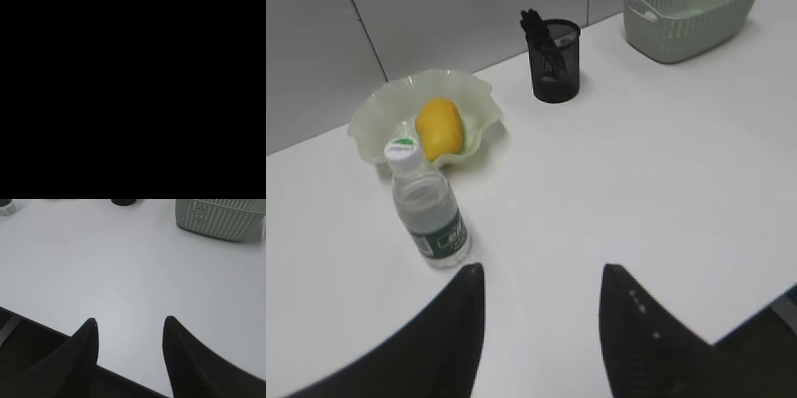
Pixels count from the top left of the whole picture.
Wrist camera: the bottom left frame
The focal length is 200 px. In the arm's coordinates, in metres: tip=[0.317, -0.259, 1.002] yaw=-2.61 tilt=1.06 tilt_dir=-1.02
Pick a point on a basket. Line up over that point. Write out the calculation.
Basket: pixel (220, 217)
Spot straight below the gripper: (135, 396)
Gap right in the image ≈ 0.188 m
Gap up in the image ≈ 0.325 m
Image right, in the arm's axes = (cos(yaw), sin(yaw)) = (cos(-2.61), sin(-2.61)) = (-0.862, -0.507)
Image up, in the arm's axes = (-sin(yaw), cos(yaw)) = (0.507, -0.862)
Move = gap right · image right + gap up · image up = 0.188 · (-0.862, -0.507) + 0.325 · (0.507, -0.862) = (0.003, -0.375) m
New position = tip + move = (0.317, -0.259) + (0.003, -0.375) = (0.320, -0.634) m
Distance to move = √(0.003² + (-0.375)²) = 0.375 m
Lined up before the move (within 0.02 m)? 0.375 ≥ 0.02, so no
